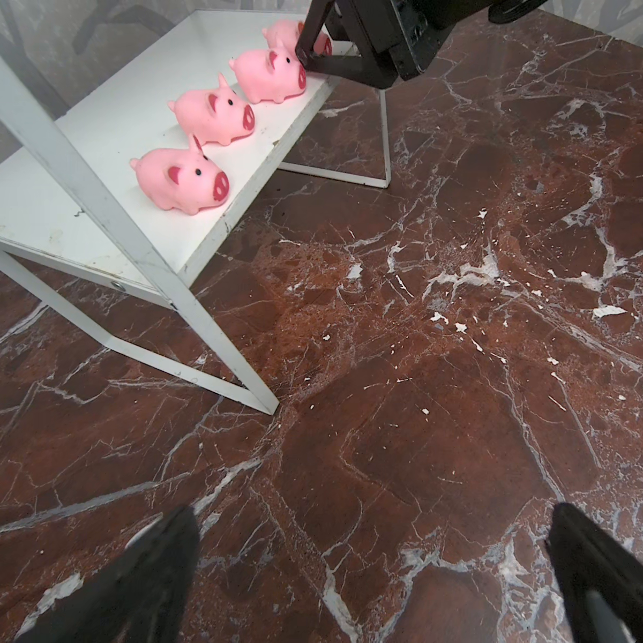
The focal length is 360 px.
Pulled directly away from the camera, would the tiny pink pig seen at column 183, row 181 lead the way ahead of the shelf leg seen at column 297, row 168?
No.

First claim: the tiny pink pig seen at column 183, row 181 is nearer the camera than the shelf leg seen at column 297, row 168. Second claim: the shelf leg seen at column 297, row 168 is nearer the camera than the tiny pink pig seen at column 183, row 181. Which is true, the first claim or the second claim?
The first claim.

